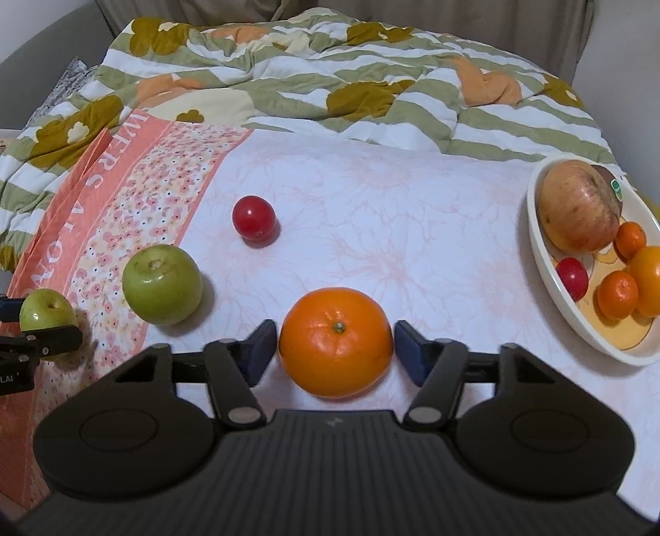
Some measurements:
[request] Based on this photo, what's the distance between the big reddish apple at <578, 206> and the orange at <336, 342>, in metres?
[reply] Roughly 0.178 metres.
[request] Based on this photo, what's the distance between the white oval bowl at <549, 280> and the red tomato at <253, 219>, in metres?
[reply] Roughly 0.201 metres.
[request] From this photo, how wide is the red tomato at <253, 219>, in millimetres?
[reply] Around 30 millimetres, I'd say.
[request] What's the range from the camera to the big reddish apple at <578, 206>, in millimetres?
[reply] Maybe 156 millimetres.
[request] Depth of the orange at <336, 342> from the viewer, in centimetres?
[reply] That's 12.8 centimetres.
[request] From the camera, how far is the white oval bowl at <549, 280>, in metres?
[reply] 0.164 metres, roughly.
